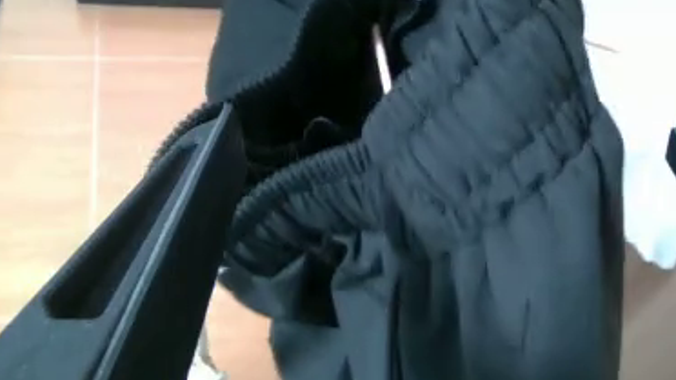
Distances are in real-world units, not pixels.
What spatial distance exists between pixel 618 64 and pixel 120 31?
1.672m

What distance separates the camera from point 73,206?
1.468 m

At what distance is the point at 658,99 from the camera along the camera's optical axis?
598 millimetres

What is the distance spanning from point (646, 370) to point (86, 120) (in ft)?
4.742

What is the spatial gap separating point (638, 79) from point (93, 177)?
1.315 metres

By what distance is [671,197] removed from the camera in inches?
26.19

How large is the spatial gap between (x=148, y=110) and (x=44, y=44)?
355 millimetres

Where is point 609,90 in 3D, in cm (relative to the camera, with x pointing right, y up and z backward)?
(29.1, 10.8, -60.1)

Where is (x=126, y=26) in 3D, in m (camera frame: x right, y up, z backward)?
(-0.657, 0.518, -1.928)

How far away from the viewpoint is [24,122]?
5.201 feet

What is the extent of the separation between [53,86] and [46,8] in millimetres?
341

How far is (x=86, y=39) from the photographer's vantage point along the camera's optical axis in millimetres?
1840

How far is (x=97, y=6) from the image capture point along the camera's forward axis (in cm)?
195.0

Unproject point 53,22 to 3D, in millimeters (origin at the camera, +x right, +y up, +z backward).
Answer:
(-836, 501, -1848)

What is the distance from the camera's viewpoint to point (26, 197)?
145.3 centimetres

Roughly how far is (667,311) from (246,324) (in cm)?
89.6

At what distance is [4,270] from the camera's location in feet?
4.358

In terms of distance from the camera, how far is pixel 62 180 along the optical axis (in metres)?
1.506
